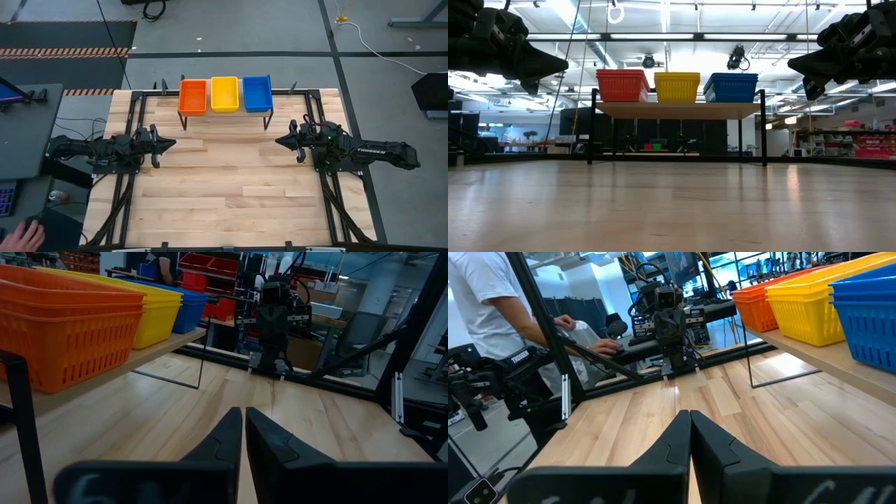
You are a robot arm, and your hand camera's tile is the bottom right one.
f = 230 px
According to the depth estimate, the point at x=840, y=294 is 17.9 cm from the camera.
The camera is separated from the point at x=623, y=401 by 67.9 cm.
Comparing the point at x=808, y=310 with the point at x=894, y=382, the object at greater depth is the point at x=808, y=310.
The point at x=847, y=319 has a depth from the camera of 18.7 cm.
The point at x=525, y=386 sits 83.9 cm from the camera.
